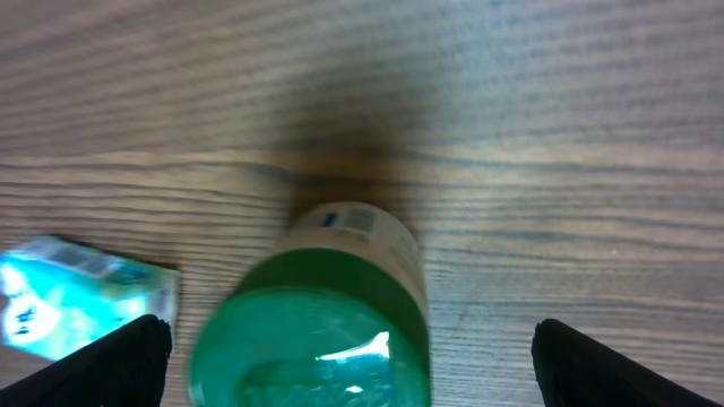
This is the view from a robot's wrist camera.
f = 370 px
To hold on to the teal packet located at [79, 289] with a single half-width crop, which side should I cut away, left or right?
Answer: Right.
If the teal packet located at [79, 289] and the green lid located at [300, 346] were swept leftward together in the camera's view, which of the green lid located at [300, 346] or the teal packet located at [79, 289] would be at the back, liable to be bumped from behind?
Answer: The green lid.
Someone says the green lid located at [300, 346] is nearer to the camera than the teal packet located at [79, 289]. Are they right?
Answer: Yes.
Would the teal packet located at [79, 289] lead if the teal packet located at [79, 289] and the green lid located at [300, 346] got reeled in toward the camera together?
Answer: No.
